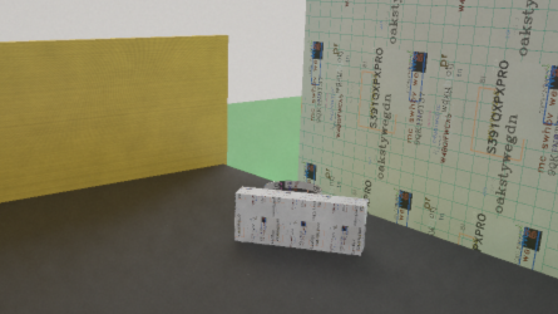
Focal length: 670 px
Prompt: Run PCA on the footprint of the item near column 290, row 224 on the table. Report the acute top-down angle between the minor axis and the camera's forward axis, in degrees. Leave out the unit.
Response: 13

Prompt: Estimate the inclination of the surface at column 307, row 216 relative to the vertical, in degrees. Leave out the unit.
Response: 0

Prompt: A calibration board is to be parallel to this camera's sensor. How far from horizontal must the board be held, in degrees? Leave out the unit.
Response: 76

